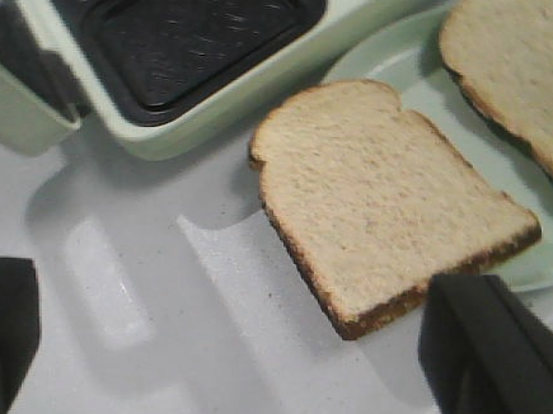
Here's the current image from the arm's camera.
front-most of the spot at (x=328, y=95), the spot at (x=346, y=297): The spot at (x=346, y=297)
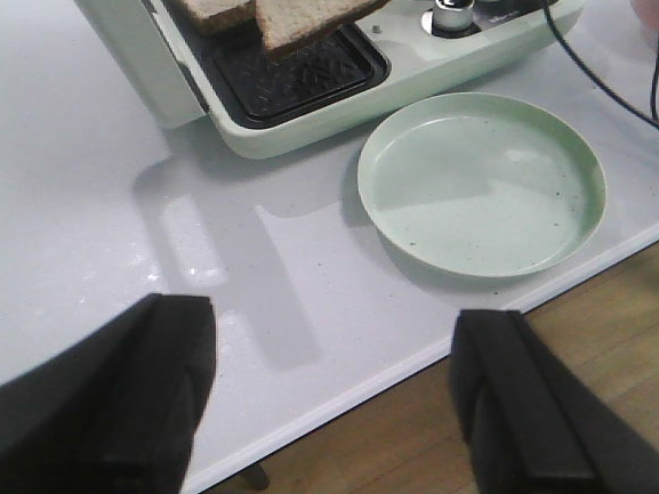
front-most of the spot at (x=238, y=459), the spot at (x=130, y=233): The spot at (x=238, y=459)
